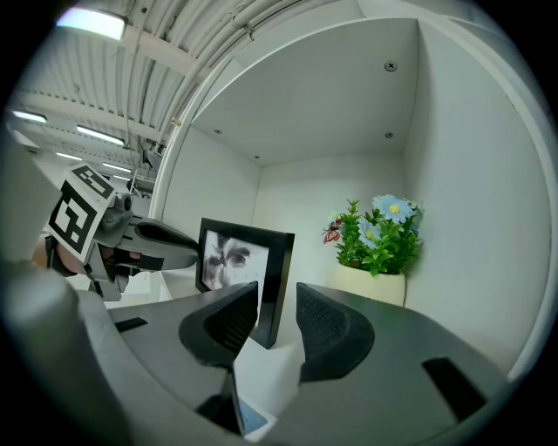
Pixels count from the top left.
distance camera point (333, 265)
25.3cm.
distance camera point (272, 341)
11.0cm.
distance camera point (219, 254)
15.5cm.
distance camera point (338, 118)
17.3cm.
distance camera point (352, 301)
6.4cm.
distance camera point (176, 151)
21.2cm.
